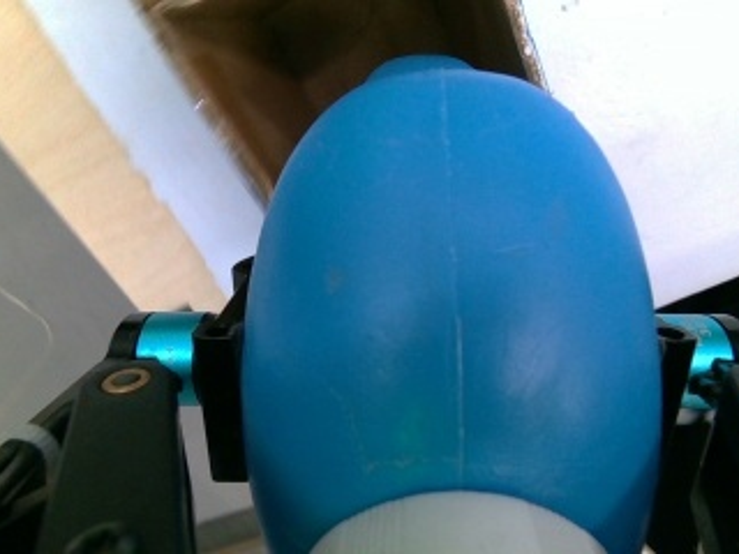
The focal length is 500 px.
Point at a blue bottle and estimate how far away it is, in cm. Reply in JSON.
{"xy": [453, 347], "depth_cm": 6.4}
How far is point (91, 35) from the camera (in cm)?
29.6
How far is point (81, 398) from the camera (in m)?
0.069
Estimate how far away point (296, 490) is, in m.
0.065
